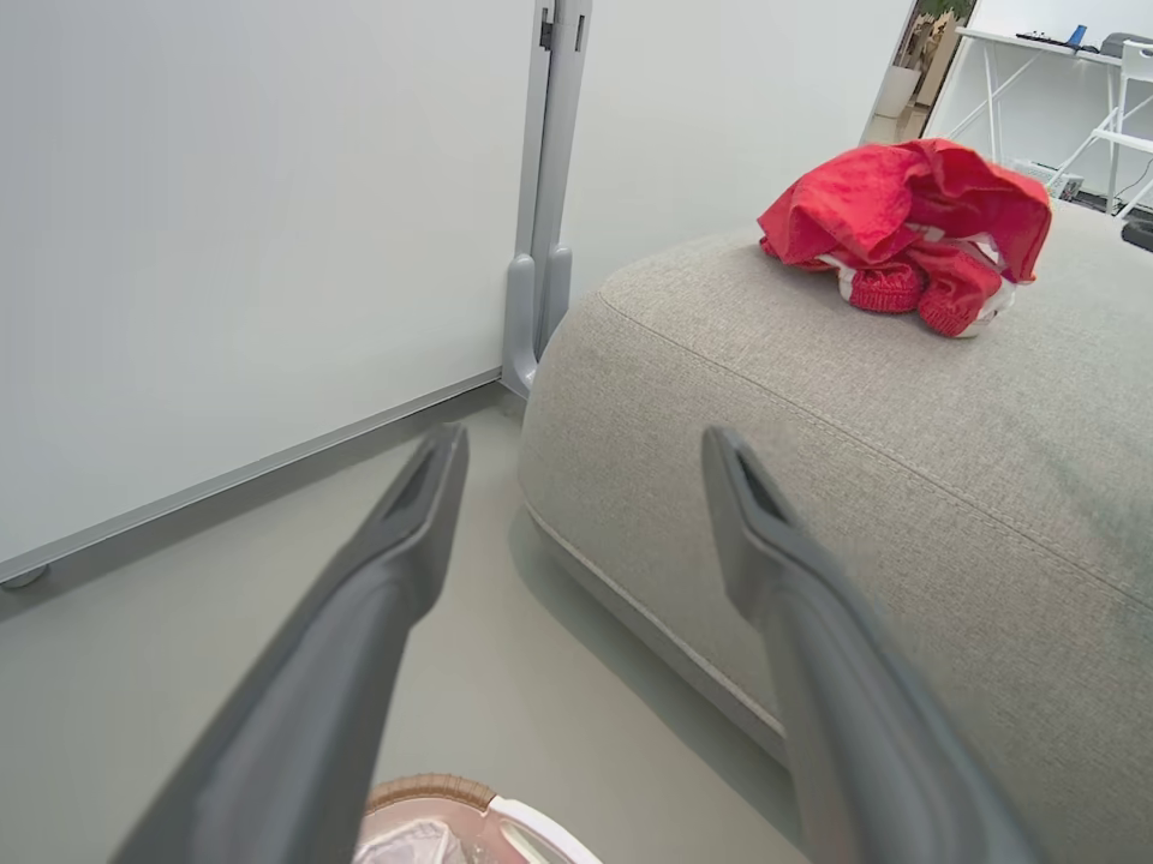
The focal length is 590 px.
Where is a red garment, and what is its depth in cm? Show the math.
Location: (910, 234)
Opposite edges: (789, 188), (1034, 266)
Size in pixels = √((1034 − 789)² + (266 − 188)²) = 257 px
Actual size ≈ 16.4 cm
Distance from the camera = focal length × actual size / size in pixels = 590 × 16.4 / 257 = 37.6 cm
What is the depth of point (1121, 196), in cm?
277.1
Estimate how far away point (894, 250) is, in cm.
39.2
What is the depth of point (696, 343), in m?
0.41
